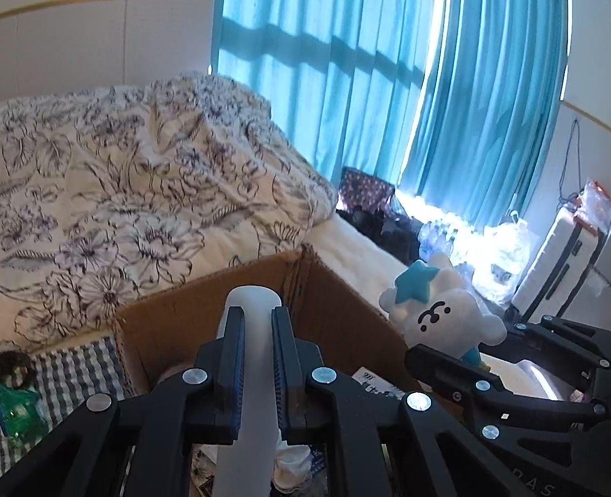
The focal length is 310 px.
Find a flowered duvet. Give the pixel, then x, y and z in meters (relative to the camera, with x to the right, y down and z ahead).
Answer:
(66, 214), at (-0.401, -0.055, 0.412)

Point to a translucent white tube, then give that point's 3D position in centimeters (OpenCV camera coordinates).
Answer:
[246,447], at (-2.0, 7.9, 10.4)

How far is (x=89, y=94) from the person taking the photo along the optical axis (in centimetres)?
52.0

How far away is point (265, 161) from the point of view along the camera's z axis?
58.5 cm

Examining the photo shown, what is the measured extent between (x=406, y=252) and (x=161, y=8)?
1702 millimetres

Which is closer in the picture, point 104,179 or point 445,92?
point 104,179

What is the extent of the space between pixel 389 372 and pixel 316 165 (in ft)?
5.12

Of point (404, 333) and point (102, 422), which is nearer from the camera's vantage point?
point (102, 422)

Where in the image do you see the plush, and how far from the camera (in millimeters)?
(440, 316), 146 millimeters

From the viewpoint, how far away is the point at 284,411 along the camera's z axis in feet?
0.22

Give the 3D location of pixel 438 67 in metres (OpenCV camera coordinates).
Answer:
(0.980, -1.226, 1.768)

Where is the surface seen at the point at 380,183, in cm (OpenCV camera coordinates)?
(50.4, -42.0, 199.2)

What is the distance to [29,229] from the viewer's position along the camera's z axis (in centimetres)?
36.0

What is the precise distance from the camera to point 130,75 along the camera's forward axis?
2.758ft

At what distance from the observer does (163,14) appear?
781 millimetres

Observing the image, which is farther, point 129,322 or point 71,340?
point 71,340

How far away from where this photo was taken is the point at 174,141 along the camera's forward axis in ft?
1.71

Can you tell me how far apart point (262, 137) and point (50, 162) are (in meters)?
0.45

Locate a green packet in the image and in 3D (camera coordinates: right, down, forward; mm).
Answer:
[17, 412], at (-309, 194, 198)

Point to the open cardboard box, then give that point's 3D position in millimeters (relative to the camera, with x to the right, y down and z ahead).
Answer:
(187, 326), at (-123, 84, 306)

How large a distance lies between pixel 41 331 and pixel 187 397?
1.360 ft

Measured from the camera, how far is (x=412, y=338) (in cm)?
15.4
